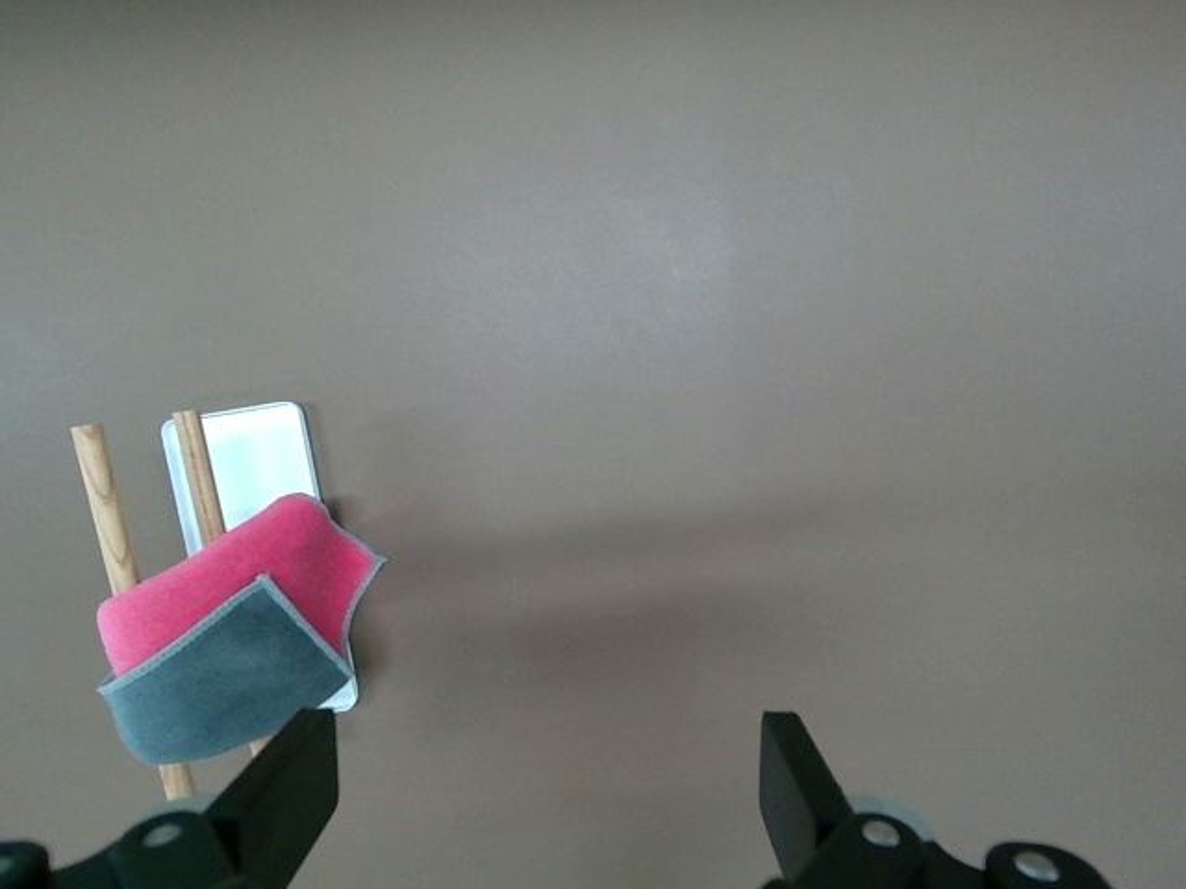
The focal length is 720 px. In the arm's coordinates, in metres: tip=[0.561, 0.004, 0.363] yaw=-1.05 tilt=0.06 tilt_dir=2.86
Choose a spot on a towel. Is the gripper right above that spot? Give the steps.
Towel: at (228, 643)
Spot straight below the gripper: (606, 474)
Gap right in the image ≈ -0.220 m
Gap up in the image ≈ -0.079 m
Image right, in the arm's axes = (cos(yaw), sin(yaw)) = (cos(-1.05), sin(-1.05)) = (0.498, -0.867)
Image up, in the arm's axes = (-sin(yaw), cos(yaw)) = (0.867, 0.498)
Move = gap right × image right + gap up × image up = -0.220 × (0.498, -0.867) + (-0.079) × (0.867, 0.498) = (-0.178, 0.151) m
Goal = tip + move = (0.561, 0.004) + (-0.178, 0.151) = (0.383, 0.155) m
Length of the move = √((-0.178)² + 0.151²) = 0.233 m
Lined up (within 0.02 m)? 0.233 ≥ 0.02, so no
